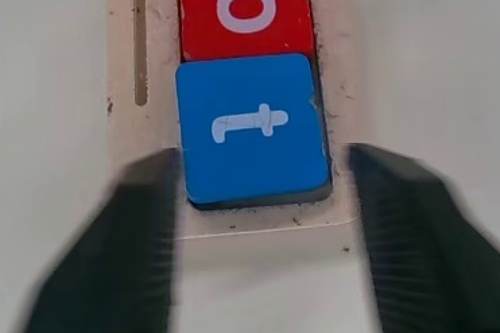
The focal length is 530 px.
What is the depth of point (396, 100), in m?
0.138
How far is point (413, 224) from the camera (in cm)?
7.2
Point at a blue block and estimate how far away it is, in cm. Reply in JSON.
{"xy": [250, 109], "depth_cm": 11.7}
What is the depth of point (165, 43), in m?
0.134
